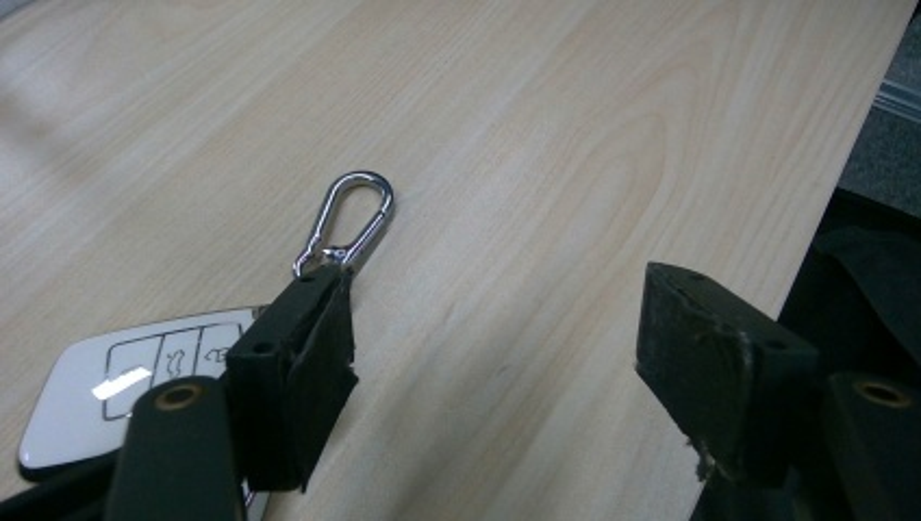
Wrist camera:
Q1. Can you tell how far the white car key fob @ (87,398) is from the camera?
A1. 11.0 cm

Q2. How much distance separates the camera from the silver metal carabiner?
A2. 14.6 cm

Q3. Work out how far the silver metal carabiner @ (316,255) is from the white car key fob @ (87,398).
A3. 6.6 cm

